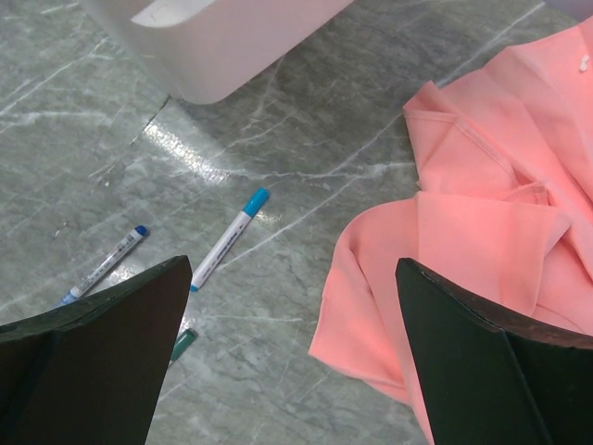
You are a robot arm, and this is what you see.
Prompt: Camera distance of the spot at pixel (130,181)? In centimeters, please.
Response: Roughly 38.2 cm.

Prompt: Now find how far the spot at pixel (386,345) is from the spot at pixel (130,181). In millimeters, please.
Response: Roughly 306 mm.

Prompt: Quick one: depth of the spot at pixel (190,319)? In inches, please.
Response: Roughly 14.0 in.

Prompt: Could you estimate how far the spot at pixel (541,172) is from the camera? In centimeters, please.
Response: Roughly 32.9 cm.

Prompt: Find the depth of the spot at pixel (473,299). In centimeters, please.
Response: Roughly 9.8 cm.

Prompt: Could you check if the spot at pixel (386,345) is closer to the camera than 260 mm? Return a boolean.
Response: False

